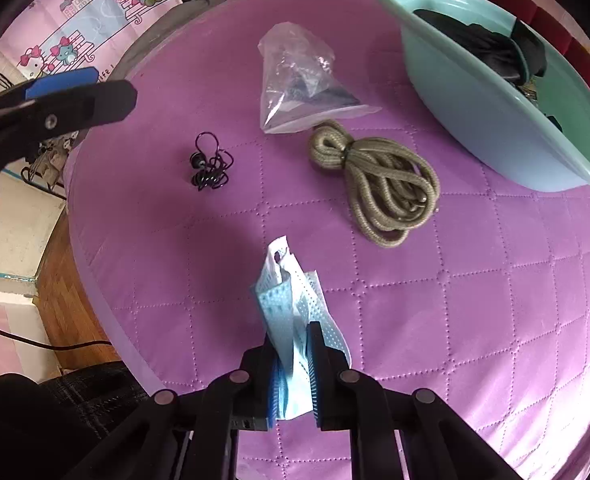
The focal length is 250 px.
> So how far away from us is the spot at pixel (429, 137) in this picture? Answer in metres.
0.164 metres
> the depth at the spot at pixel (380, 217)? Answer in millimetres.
139 millimetres
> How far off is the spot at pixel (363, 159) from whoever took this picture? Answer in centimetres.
13.4 centimetres
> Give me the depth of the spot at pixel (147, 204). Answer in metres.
0.185 metres
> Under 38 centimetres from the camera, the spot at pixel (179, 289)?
Yes
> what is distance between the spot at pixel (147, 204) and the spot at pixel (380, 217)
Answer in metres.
0.183 metres
